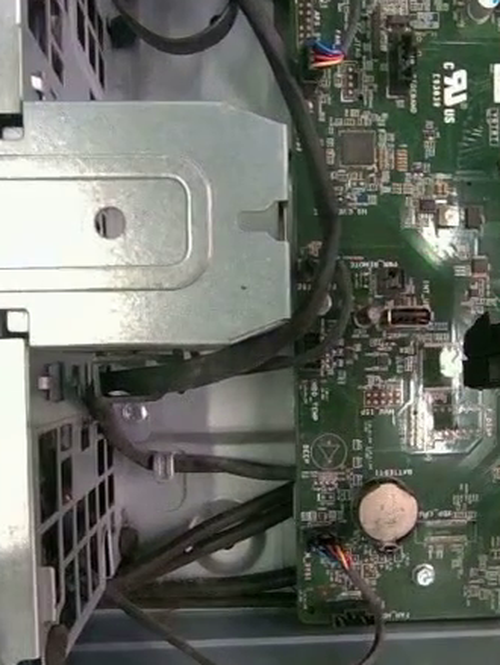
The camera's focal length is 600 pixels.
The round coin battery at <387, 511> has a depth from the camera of 19.4 cm.
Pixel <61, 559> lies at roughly 13.9 cm from the camera.
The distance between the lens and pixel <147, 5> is 22.3 cm.
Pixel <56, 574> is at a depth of 13.5 cm.
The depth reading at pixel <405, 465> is 20.2 cm.
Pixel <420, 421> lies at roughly 20.3 cm from the camera.
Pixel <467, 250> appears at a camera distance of 20.6 cm.
